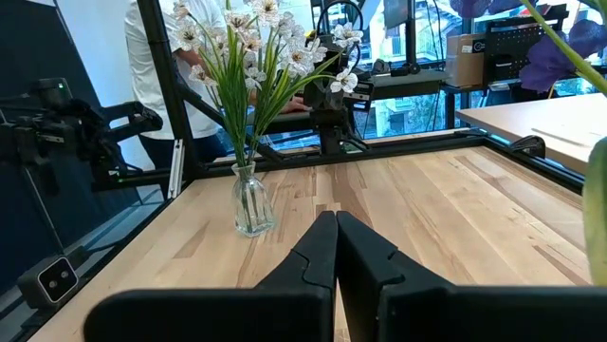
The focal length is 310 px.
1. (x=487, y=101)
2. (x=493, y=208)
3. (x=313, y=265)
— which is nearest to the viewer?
(x=313, y=265)

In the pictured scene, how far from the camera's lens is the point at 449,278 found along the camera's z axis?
1.118 ft

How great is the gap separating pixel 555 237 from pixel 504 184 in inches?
6.54

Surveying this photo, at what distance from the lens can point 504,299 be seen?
0.035 metres

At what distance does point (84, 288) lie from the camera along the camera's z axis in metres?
0.407

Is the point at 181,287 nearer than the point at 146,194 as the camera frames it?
Yes

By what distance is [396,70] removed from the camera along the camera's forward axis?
3.860 ft

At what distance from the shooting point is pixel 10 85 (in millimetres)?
1886

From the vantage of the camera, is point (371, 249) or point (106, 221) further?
point (106, 221)

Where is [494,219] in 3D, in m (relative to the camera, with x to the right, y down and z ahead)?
(0.263, 0.068, 0.435)

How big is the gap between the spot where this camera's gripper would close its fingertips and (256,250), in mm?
358

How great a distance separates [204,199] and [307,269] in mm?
627

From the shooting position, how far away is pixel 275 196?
2.026 ft

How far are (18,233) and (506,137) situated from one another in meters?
2.604

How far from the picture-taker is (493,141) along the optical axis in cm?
71.8

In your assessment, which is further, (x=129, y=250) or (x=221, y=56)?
(x=129, y=250)

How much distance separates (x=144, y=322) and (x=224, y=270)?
40.2 centimetres

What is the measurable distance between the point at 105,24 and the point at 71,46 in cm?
58.8

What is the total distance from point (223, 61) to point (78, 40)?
2910 millimetres

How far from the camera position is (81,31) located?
2.519 m

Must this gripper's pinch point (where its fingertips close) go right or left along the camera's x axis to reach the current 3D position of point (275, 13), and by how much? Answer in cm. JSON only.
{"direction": "left", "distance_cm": 4.8}

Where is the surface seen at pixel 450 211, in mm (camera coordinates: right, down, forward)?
(217, 61, 474)

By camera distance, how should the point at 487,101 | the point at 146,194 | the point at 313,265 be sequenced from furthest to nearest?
the point at 146,194, the point at 487,101, the point at 313,265

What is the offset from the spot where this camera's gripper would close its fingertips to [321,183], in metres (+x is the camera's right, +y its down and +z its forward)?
(0.016, 0.006, 0.541)

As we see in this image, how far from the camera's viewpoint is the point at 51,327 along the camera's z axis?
0.348 meters

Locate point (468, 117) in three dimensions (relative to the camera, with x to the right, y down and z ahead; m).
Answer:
(0.553, -0.190, 1.069)

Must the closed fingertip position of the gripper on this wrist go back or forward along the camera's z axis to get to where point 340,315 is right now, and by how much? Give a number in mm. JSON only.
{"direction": "forward", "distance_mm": 202}
